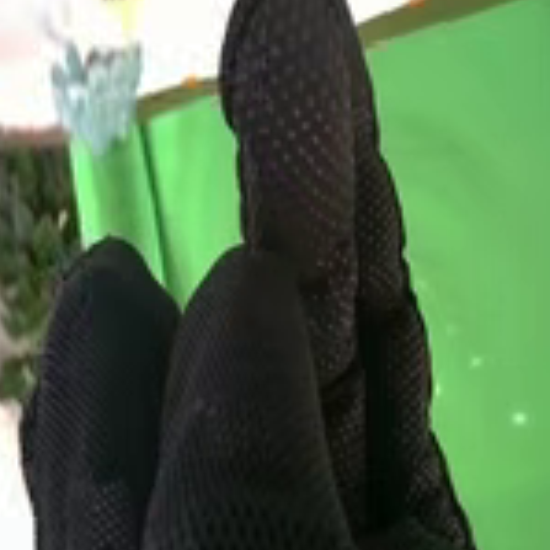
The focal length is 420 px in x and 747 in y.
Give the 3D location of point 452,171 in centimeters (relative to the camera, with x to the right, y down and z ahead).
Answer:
(48.4, -15.9, 114.0)

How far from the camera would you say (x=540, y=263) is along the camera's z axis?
1.138m

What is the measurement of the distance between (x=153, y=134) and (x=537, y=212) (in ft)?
3.727

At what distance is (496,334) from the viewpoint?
1.163 m

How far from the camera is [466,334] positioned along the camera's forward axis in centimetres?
117.1

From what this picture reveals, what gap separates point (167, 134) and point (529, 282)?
1.089 m

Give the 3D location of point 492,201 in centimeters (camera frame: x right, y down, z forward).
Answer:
(59.5, -11.4, 113.7)

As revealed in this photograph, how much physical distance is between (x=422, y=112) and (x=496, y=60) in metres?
0.204

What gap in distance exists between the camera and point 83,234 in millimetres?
1347

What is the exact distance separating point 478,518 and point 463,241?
1.507ft

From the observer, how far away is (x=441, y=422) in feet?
3.935

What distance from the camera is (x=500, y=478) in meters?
1.190

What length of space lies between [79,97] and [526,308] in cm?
123.9

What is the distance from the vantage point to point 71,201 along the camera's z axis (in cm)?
266.4

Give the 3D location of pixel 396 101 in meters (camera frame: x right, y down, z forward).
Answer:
(0.333, -0.267, 1.140)

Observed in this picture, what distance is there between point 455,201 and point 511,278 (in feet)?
0.643

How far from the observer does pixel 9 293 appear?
2.588m

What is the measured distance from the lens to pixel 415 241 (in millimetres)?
1166
